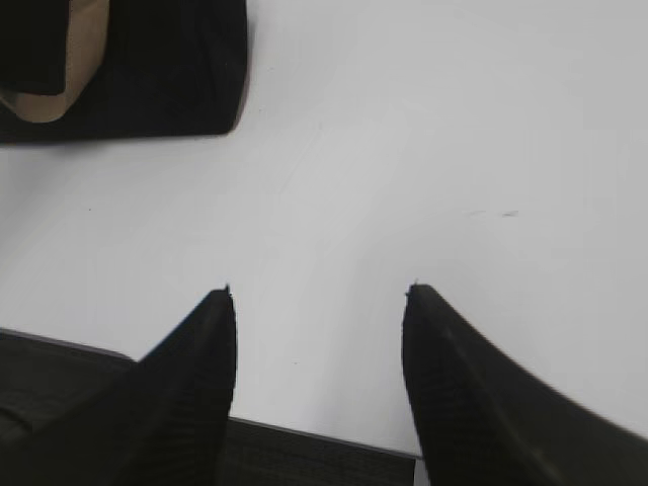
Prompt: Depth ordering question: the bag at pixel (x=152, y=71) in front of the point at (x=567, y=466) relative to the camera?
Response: no

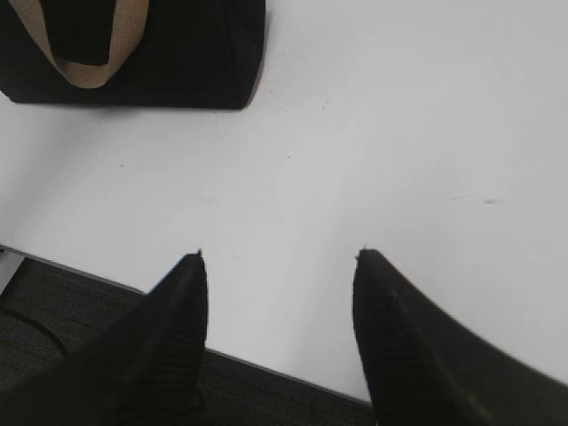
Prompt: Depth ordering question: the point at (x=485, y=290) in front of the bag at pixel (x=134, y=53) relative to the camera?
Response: yes

